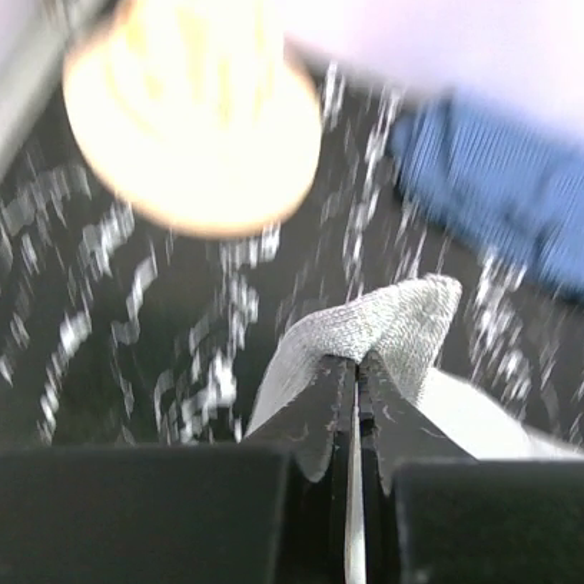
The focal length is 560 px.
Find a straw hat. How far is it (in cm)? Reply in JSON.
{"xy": [196, 123], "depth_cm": 49.9}
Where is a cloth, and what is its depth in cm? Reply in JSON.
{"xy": [530, 195], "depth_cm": 65.5}
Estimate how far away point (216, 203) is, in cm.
52.6
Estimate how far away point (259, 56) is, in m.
0.510
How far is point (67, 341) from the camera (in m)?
0.448
